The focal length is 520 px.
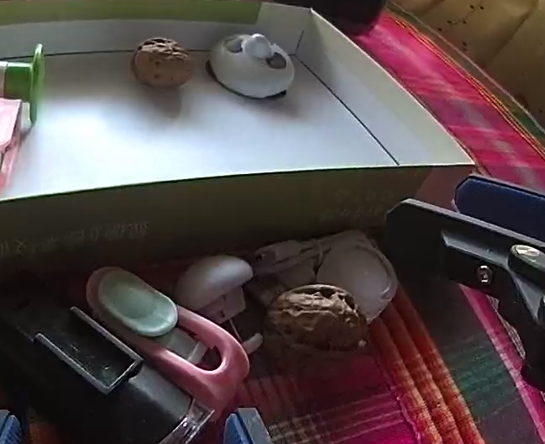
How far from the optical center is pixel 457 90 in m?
0.41

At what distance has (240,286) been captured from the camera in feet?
0.50

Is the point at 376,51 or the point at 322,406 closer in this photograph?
the point at 322,406

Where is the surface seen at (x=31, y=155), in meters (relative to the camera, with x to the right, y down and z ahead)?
(-0.091, -0.028, 0.183)

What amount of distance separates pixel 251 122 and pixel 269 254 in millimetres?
101

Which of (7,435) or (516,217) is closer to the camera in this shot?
(7,435)

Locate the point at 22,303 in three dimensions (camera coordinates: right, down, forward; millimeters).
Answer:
(-63, 20, 118)

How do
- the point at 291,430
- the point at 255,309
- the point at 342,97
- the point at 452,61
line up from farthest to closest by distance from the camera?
the point at 452,61, the point at 342,97, the point at 255,309, the point at 291,430

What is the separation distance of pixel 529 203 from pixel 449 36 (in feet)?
2.25

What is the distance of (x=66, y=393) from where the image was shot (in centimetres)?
10.8

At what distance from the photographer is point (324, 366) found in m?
0.17

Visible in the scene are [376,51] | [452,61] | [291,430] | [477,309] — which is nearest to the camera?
[291,430]

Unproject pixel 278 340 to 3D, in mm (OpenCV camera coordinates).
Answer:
(2, 34, 148)

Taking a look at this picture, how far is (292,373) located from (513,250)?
0.254ft

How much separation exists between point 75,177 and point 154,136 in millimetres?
45

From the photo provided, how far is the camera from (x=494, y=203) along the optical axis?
7.35 inches

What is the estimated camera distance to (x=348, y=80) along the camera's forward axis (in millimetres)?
290

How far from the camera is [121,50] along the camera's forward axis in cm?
25.9

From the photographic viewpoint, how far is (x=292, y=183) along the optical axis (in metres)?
0.17

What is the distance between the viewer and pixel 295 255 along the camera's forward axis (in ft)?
0.58

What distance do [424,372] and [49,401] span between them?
13.2 centimetres

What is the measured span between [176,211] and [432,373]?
0.360 ft

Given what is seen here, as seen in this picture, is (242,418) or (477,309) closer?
(242,418)
